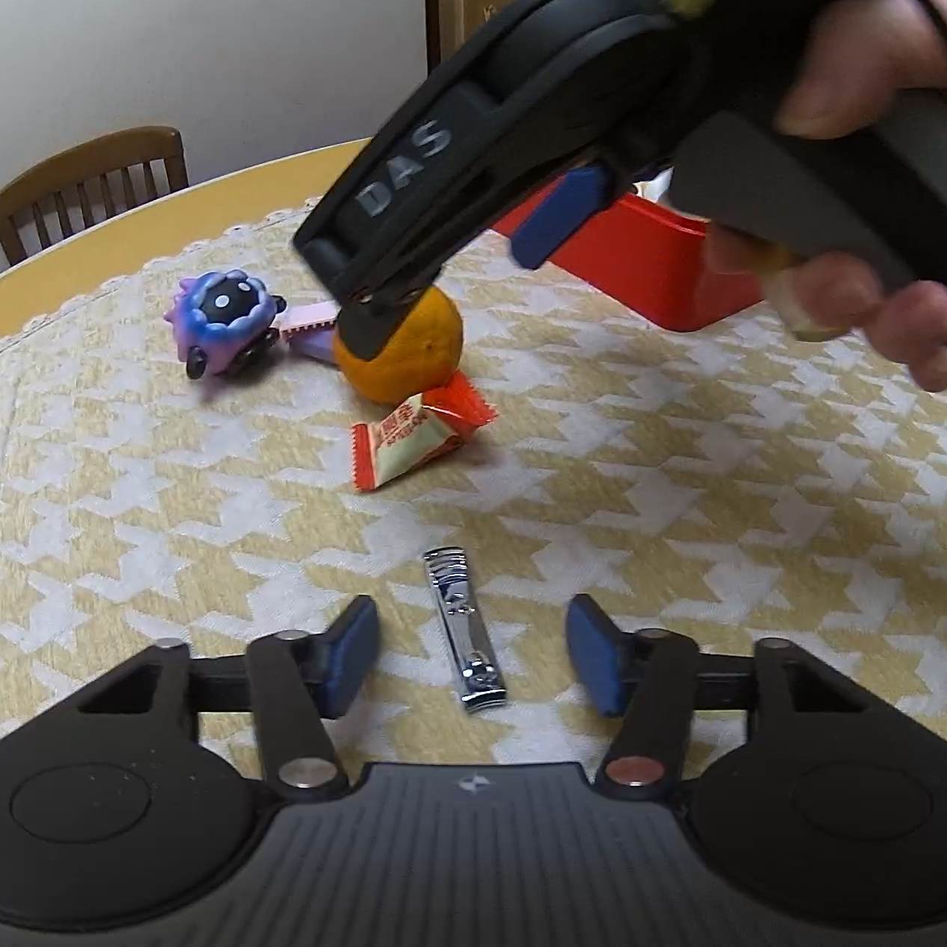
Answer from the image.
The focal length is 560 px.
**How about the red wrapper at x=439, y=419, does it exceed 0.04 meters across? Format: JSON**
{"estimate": false}

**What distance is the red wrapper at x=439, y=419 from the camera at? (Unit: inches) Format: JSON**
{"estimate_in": 7.7}

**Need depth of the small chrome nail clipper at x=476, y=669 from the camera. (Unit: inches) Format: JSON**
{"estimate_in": 5.9}

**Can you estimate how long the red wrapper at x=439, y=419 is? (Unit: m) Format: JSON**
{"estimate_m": 0.053}

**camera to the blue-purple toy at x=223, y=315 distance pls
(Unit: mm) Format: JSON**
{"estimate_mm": 220}

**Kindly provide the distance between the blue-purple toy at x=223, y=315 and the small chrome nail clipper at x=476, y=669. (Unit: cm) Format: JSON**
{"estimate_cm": 17.9}

